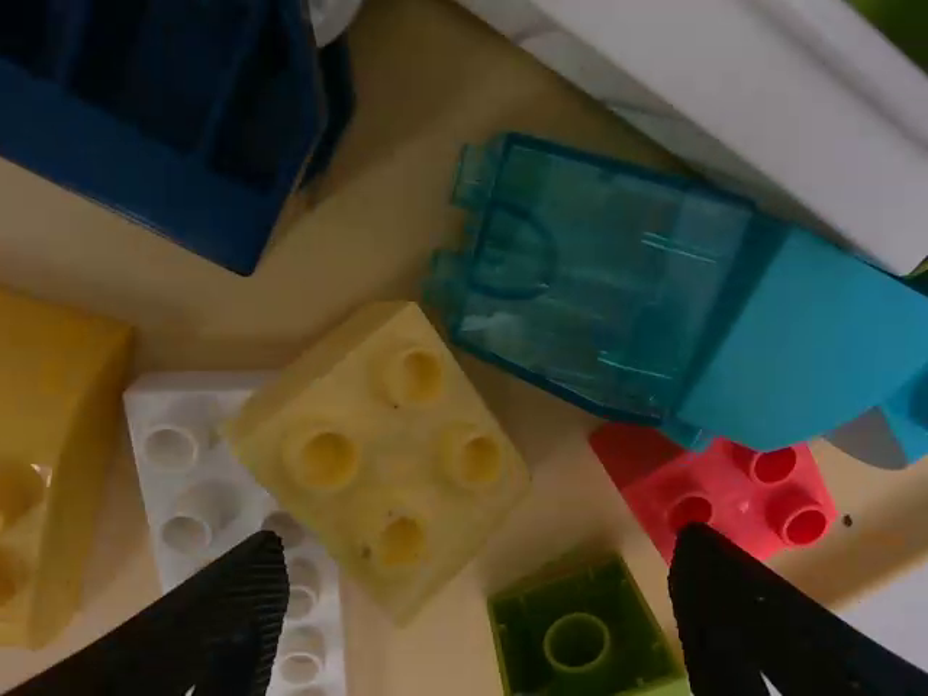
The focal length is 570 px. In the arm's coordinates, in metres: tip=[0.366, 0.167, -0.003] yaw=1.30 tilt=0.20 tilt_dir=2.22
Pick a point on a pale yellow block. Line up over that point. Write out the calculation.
Pale yellow block: at (380, 461)
Where the gripper would land: (479, 558)
Offset right in the image ~ -0.015 m
Offset up in the image ~ 0.020 m
Image right, in the arm's axes = (cos(yaw), sin(yaw)) = (cos(1.30), sin(1.30)) = (0.267, 0.964)
Image up, in the arm's axes = (-sin(yaw), cos(yaw)) = (-0.964, 0.267)
Move = offset right * image right + offset up * image up = -0.015 * (0.267, 0.964) + 0.020 * (-0.964, 0.267) = (-0.023, -0.009) m
New position = tip + move = (0.366, 0.167) + (-0.023, -0.009) = (0.343, 0.158) m
Length of the move = sqrt((-0.023)**2 + (-0.009)**2) = 0.025 m
Lined up before the move (within 0.02 m)? 0.025 >= 0.02, so no
